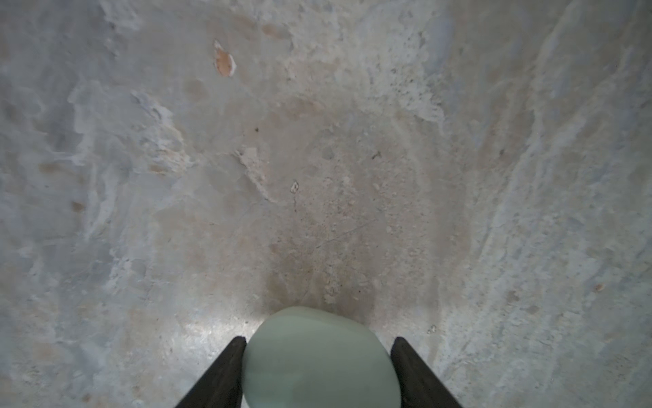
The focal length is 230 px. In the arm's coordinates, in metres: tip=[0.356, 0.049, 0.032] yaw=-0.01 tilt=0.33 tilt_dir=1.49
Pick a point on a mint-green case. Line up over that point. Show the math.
Mint-green case: pixel (319, 360)
Going straight down, the gripper lands at: (317, 347)
Gap right in the image ≈ 0.000 m
Gap up in the image ≈ 0.007 m (as if seen from straight overhead; perspective puts the point's pixel below the landing spot)
Image right, in the arm's axes = (cos(yaw), sin(yaw)) = (cos(-0.01), sin(-0.01)) = (1.000, -0.010)
Image up, in the arm's axes = (-sin(yaw), cos(yaw)) = (0.010, 1.000)
Move = gap right × image right + gap up × image up = 0.000 × (1.000, -0.010) + 0.007 × (0.010, 1.000) = (0.000, 0.007) m
Goal = tip + move = (0.356, 0.049) + (0.000, 0.007) = (0.356, 0.056) m
Distance to move = √(0.000² + 0.007²) = 0.007 m
Lined up to begin with (within 0.02 m)? 0.007 < 0.02, so yes
